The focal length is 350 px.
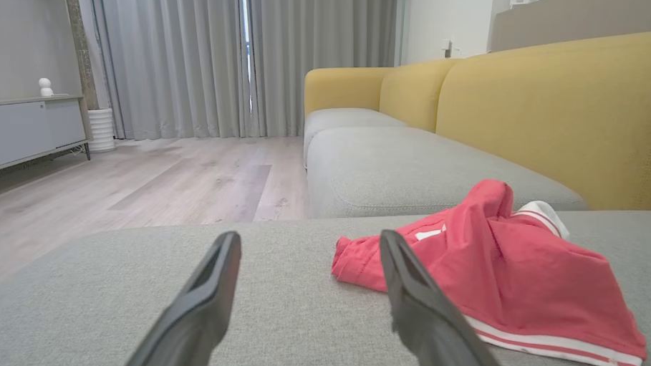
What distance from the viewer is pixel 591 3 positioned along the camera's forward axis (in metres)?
1.205

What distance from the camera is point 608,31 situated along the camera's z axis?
113.2 centimetres

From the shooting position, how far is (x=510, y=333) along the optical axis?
0.843 feet

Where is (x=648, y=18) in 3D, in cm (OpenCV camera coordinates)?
(88.8, -45.4, 99.4)

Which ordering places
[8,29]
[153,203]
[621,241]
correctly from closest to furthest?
[621,241] → [153,203] → [8,29]

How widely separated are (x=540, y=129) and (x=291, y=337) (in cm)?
97.0

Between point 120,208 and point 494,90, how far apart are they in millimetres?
1656

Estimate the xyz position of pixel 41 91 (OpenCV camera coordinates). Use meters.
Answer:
(-2.078, -0.678, 2.457)

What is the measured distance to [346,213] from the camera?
27.76 inches

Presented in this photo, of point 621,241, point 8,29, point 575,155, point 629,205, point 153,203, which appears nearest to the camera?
point 621,241

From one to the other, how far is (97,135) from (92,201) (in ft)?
4.833

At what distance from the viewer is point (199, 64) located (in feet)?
11.700

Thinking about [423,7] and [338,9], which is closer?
[423,7]

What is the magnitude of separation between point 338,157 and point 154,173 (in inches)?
65.45

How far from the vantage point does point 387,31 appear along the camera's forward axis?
363.7 cm

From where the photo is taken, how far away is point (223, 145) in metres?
3.233

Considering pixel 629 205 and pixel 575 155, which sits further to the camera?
pixel 575 155

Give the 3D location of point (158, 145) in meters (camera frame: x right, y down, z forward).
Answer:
(-1.613, -0.368, 3.330)

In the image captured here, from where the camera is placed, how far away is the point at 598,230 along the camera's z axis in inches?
17.95

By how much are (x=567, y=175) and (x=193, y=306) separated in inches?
39.30

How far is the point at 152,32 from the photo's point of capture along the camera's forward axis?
3.449m

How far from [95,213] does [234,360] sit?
5.459ft
